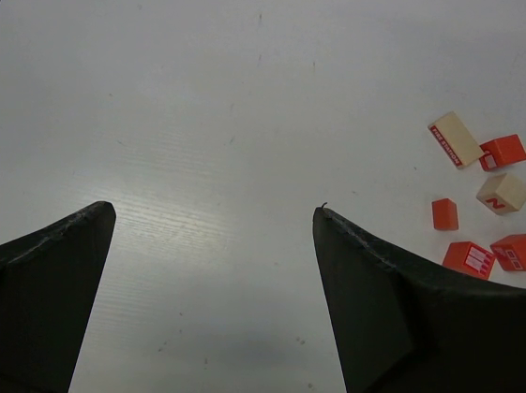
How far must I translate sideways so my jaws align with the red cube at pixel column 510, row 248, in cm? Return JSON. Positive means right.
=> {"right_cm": 29.1}
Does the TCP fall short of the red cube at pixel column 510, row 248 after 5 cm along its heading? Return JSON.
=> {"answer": true}
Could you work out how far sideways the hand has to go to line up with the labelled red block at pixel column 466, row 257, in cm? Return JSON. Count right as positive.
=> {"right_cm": 24.0}
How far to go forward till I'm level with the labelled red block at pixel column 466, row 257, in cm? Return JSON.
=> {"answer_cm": 8.1}
